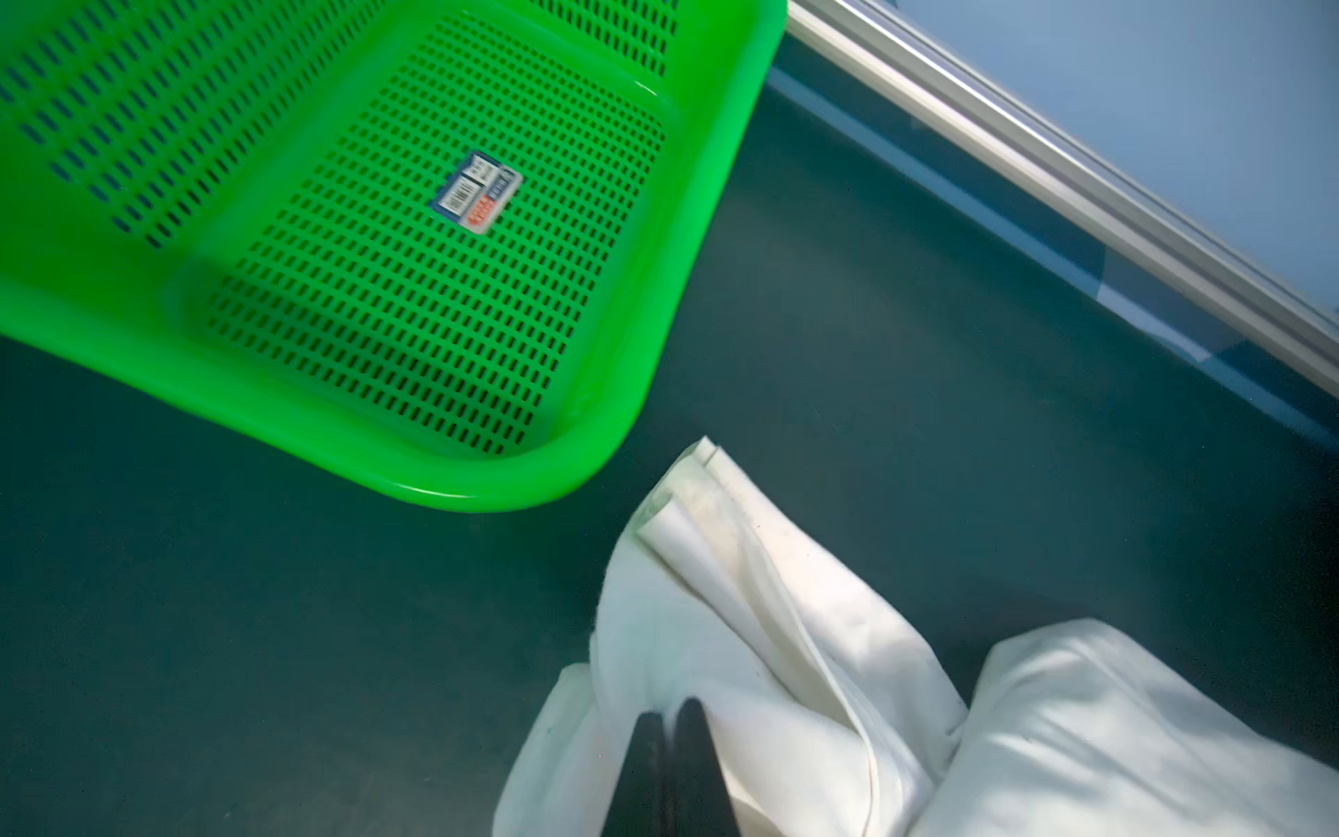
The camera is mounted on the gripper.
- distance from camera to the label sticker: 0.292 m
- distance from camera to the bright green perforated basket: 0.244 m
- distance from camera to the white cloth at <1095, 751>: 0.228 m
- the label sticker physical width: 0.037 m
